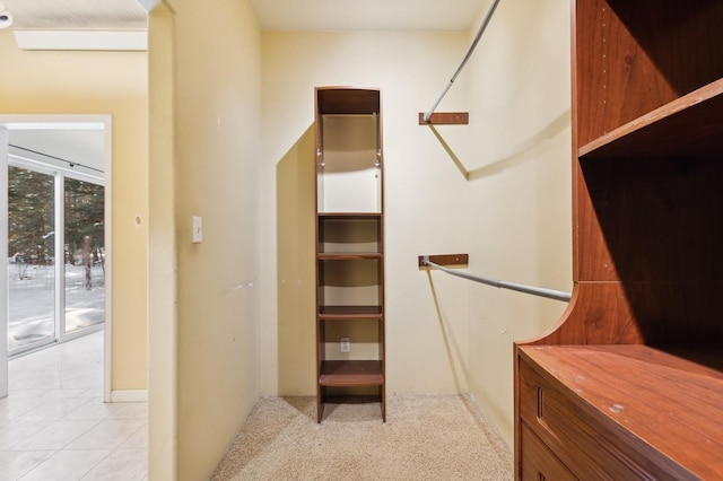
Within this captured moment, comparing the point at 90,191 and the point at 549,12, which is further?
the point at 90,191

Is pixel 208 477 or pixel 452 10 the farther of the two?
pixel 452 10

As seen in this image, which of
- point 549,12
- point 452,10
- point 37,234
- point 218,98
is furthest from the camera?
point 37,234

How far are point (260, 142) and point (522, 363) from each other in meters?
2.10

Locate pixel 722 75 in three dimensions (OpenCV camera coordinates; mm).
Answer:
(729, -334, 610)

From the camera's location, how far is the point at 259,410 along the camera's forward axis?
202cm

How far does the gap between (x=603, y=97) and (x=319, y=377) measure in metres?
1.87

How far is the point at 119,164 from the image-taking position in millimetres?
2326

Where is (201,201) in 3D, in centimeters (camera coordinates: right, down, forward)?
(-73, -18, 137)

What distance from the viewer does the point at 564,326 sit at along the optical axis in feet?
2.15

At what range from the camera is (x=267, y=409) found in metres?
2.04

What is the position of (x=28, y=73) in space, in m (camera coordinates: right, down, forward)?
(-2.49, -1.24, 2.26)

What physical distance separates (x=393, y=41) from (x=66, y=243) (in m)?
4.46

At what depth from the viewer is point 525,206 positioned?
1452 millimetres

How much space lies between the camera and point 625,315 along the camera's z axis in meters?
0.65

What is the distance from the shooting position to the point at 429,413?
1968 mm

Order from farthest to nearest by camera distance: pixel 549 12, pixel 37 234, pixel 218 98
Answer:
pixel 37 234 → pixel 218 98 → pixel 549 12

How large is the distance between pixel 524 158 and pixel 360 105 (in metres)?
1.13

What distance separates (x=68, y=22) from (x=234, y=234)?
1980 millimetres

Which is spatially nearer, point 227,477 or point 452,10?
point 227,477

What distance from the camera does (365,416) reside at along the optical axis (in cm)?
194

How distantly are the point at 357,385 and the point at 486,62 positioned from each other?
223cm

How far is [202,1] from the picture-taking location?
1391mm
